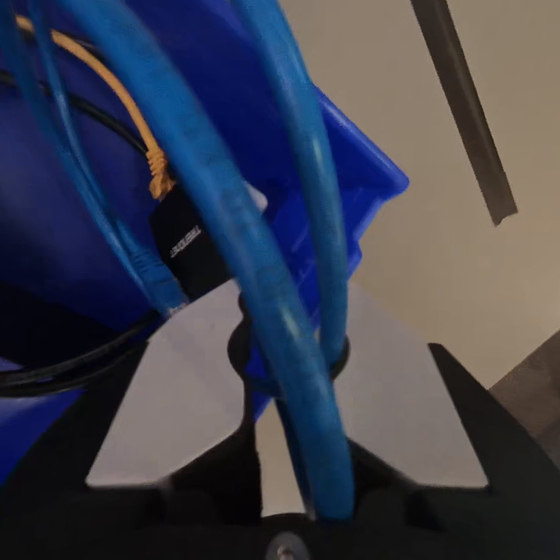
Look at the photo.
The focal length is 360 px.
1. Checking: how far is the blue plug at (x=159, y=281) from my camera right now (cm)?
About 14.5cm.
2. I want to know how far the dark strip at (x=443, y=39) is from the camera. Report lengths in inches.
Maybe 9.7in.
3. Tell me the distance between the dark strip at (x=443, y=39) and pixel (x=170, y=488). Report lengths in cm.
Close to 29.6cm.
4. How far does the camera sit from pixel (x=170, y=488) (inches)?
Approximately 2.4in.
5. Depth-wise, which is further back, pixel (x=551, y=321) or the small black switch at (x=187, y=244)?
Pixel (x=551, y=321).
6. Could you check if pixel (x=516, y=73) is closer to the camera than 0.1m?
no
